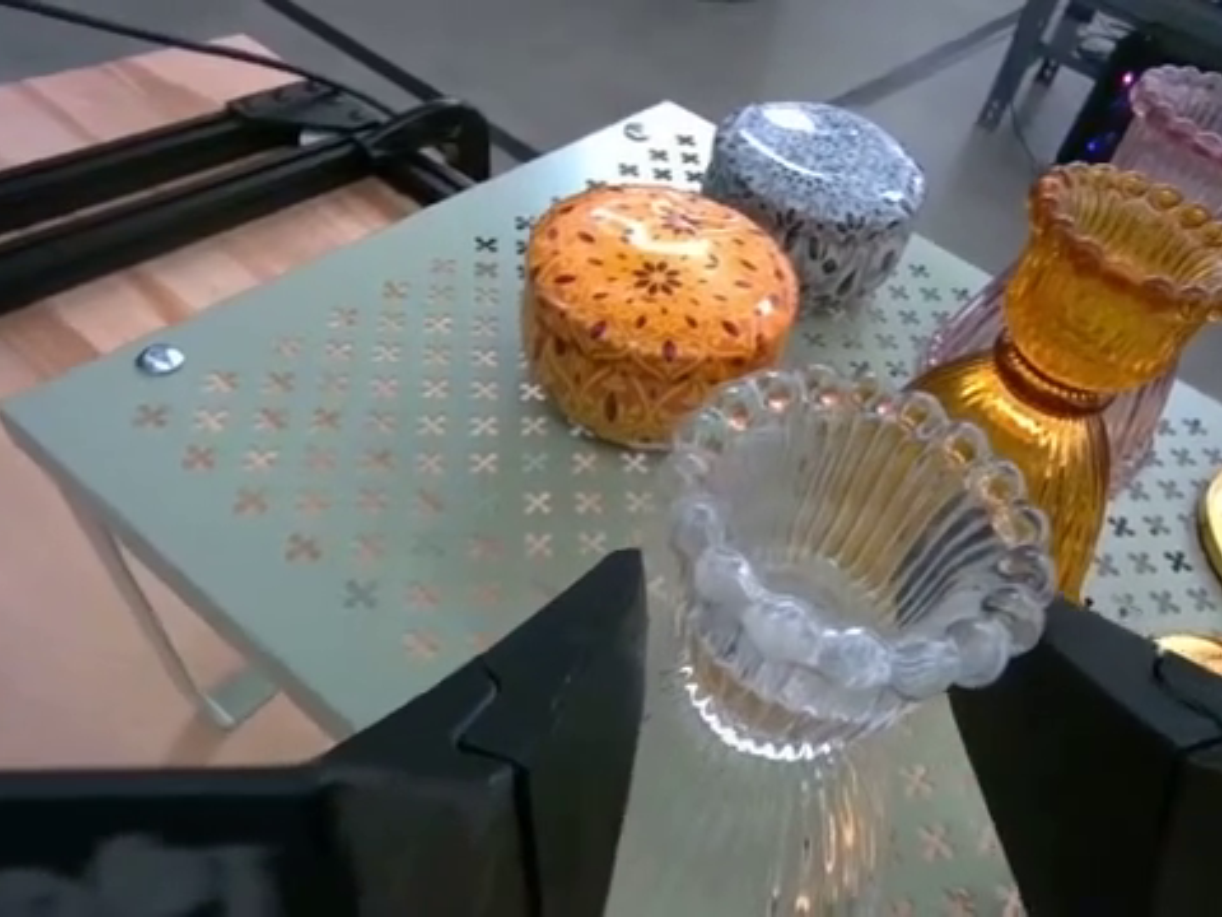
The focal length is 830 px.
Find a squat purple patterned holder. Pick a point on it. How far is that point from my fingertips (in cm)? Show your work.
Where the fingertips would meet: pixel (807, 601), depth ≈ 10.9 cm
Squat purple patterned holder: pixel (810, 166), depth ≈ 22.5 cm
Forward = object depth - fingertip depth = 22.5 - 10.9 = 11.6 cm
Right of the fingertips ≈ 1.2 cm
Down from the fingertips ≈ -9.8 cm
Total distance = √(forward² + right² + down²) = √(11.6² + 1.2² + (-9.8)²) = 15.2 cm
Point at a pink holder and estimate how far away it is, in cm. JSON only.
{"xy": [1218, 141], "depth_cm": 16.8}
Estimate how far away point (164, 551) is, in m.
0.15
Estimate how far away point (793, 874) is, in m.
0.14
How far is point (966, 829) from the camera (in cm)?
15.4
